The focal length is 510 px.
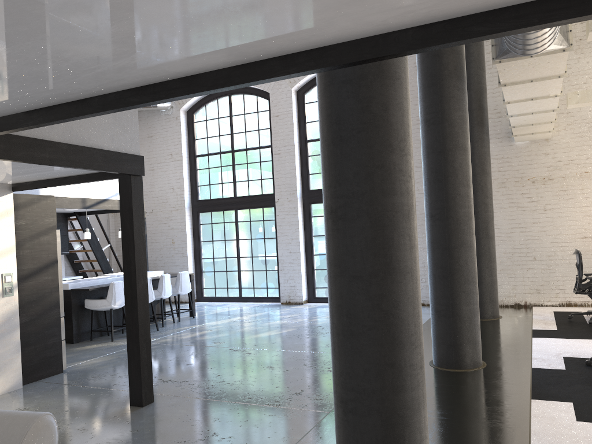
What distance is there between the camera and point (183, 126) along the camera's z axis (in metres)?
12.6

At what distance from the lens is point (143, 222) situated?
4.97 metres

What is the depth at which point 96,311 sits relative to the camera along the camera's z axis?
337 inches

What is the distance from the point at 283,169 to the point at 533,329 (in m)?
6.12

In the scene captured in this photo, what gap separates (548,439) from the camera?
3643 millimetres

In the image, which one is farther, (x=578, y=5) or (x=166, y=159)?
(x=166, y=159)

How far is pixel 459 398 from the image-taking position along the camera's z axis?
15.2ft

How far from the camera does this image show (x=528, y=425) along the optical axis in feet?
12.9

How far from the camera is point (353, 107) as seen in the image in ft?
8.95

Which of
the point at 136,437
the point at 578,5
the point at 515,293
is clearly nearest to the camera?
the point at 578,5

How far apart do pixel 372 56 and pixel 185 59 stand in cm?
74

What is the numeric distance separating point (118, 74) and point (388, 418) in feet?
7.00

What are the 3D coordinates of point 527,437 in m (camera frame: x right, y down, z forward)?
(1.67, 1.50, 3.69)

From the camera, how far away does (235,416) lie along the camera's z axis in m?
4.45

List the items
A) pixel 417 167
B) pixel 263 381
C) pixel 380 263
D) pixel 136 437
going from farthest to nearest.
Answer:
pixel 417 167, pixel 263 381, pixel 136 437, pixel 380 263

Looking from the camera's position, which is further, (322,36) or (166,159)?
(166,159)

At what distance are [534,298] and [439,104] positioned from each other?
5325 mm

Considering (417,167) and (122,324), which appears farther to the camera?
(417,167)

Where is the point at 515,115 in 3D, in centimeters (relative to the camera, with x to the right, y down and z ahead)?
(298, -155, 695)

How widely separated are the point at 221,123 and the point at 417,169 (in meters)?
5.00

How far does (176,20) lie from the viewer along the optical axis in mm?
1694

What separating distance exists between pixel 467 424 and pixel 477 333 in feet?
5.67

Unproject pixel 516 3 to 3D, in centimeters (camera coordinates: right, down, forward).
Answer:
(73, -75, 170)
